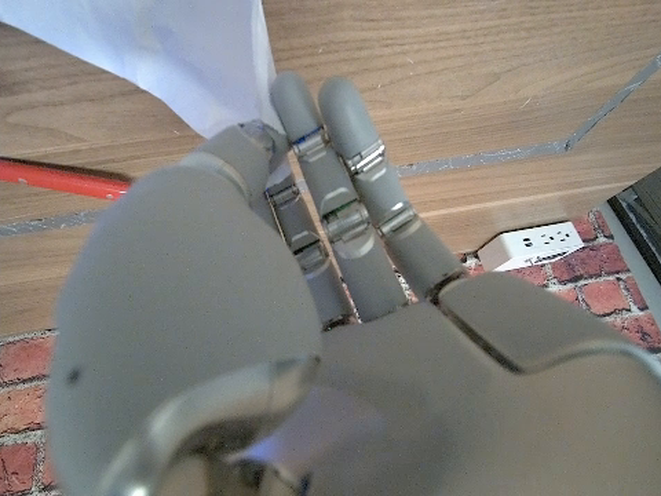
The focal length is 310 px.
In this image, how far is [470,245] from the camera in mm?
590

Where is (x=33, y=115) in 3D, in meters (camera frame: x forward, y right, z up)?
(0.171, -0.179, 0.074)

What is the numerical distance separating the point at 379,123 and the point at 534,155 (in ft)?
0.706

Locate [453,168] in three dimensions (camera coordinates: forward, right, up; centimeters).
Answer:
(34.7, 13.1, 7.8)

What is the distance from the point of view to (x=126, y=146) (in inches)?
8.15

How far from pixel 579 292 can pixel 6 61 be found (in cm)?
83.9

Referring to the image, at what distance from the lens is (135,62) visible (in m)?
0.159

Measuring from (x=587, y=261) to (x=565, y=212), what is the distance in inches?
7.49

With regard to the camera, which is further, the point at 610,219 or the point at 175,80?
the point at 610,219

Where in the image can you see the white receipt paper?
[193,55]

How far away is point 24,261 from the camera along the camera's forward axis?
0.285 metres

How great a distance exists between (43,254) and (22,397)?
11.30 inches

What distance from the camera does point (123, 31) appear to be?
14.7cm

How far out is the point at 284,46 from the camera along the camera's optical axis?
0.181 m

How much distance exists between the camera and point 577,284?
0.653 meters

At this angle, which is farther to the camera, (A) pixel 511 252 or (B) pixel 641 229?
(B) pixel 641 229

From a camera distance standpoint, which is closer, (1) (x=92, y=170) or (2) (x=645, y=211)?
(1) (x=92, y=170)

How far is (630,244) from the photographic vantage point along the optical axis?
65.38 inches

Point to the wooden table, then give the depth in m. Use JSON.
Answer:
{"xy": [490, 69], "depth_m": 0.242}
